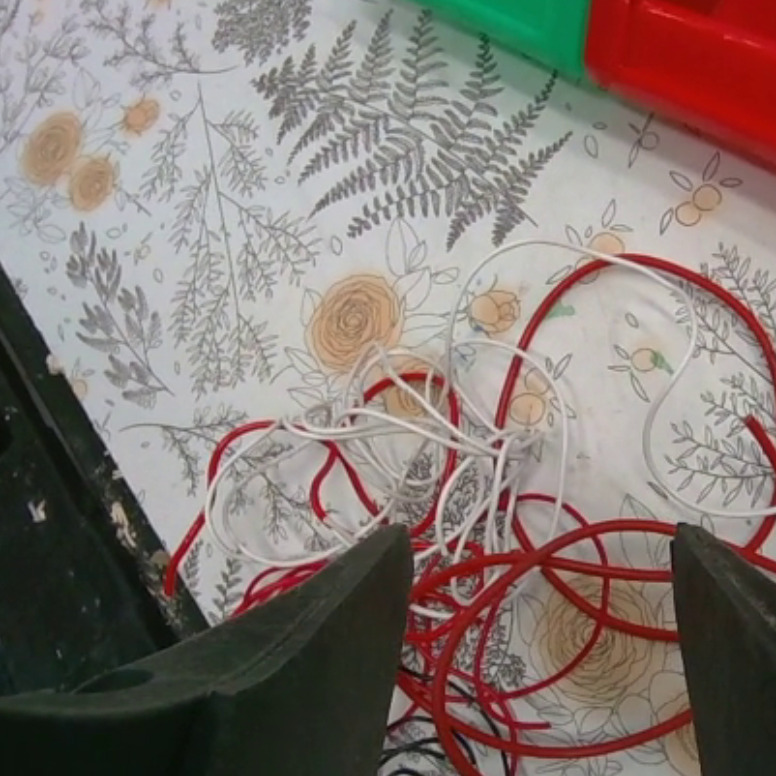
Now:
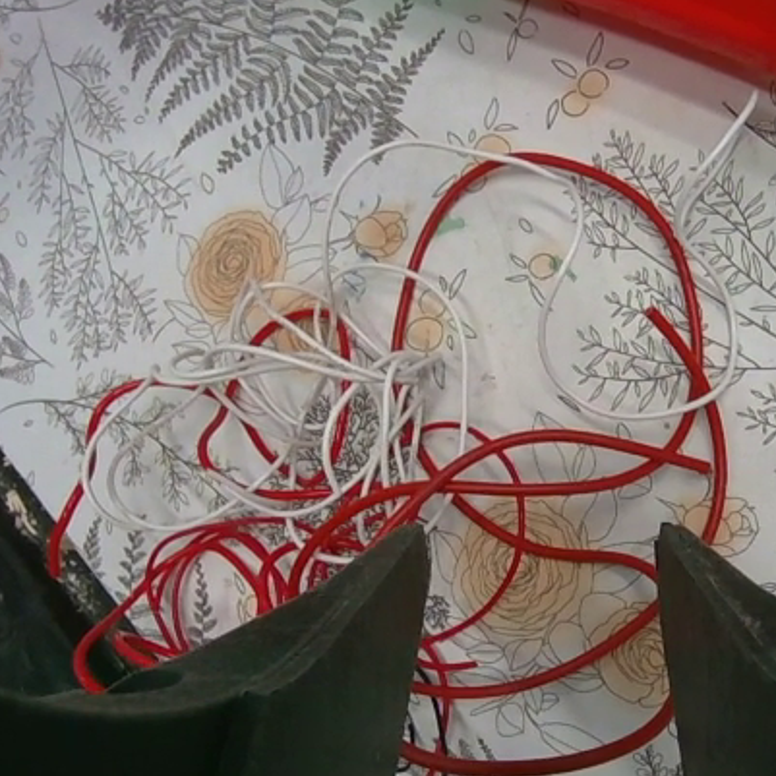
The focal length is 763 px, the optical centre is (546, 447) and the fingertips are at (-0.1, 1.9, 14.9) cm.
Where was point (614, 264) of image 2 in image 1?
[712, 366]
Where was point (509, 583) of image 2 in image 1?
[587, 653]
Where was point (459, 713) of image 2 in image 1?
[525, 769]
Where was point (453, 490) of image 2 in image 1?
[546, 563]
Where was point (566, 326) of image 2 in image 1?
[661, 417]
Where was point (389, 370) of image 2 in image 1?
[502, 448]
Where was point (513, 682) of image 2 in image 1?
[580, 746]
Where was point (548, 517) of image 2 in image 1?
[628, 594]
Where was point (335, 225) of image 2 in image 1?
[452, 298]
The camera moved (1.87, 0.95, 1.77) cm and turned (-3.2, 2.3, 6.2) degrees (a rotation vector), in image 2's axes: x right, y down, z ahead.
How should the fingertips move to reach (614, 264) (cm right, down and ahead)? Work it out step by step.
Same point in image 1: (712, 366)
Lens distortion: small
Without the rotation = (712, 366) rotated by (3.2, -2.3, -6.2) degrees = (669, 308)
Parallax in x = 669 - 614 = 55 px
Pixels from centre = 669 - 546 = 123 px
Depth = (focal length · move right - pixels from centre · move ahead) / parallax = (763 · 1.87 - 123 · 1.77) / 55 = (1426.81 - 217.71) / 55 = 1209.1 / 55 = 22.0 cm
Right of the camera = (x - centre x) · depth / focal length = (614 - 546) · 22.0 / 763 = 2.0 cm
Down from the camera = (y - centre y) · depth / focal length = (264 - 447) · 22.0 / 763 = -5.3 cm
From the fingertips = (right, down, depth) - fingertips = (2.0, -5.3, 22.0) - (-0.1, 1.9, 14.9) = (2.1, -7.2, 7.1) cm
Would the fingertips close on that exact spot? no
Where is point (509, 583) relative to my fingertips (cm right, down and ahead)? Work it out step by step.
Same point in image 1: (587, 653)
Lens distortion: small
Without the rotation = (587, 653) rotated by (3.2, -2.3, -6.2) degrees = (575, 604)
Parallax in x = 575 - 509 = 66 px
Pixels from centre = 575 - 546 = 29 px
Depth = (focal length · move right - pixels from centre · move ahead) / parallax = (763 · 1.87 - 29 · 1.77) / 66 = (1426.81 - 51.33) / 66 = 1375.48 / 66 = 20.8 cm
Right of the camera = (x - centre x) · depth / focal length = (509 - 546) · 20.8 / 763 = -1.0 cm
Down from the camera = (y - centre y) · depth / focal length = (583 - 447) · 20.8 / 763 = 3.7 cm
From the fingertips = (right, down, depth) - fingertips = (-1.0, 3.7, 20.8) - (-0.1, 1.9, 14.9) = (-0.9, 1.8, 5.9) cm
Would the fingertips close on that exact spot? no
